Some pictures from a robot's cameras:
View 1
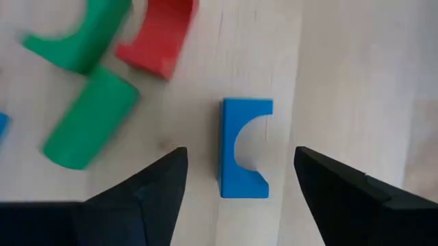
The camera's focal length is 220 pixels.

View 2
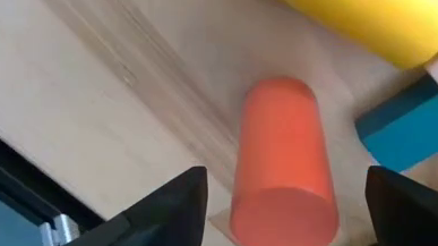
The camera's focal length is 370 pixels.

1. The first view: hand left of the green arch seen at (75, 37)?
nope
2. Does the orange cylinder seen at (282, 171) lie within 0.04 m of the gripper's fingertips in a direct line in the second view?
yep
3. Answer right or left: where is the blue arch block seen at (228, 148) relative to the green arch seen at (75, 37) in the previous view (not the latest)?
right
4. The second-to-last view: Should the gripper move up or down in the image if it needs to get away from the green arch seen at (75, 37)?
down
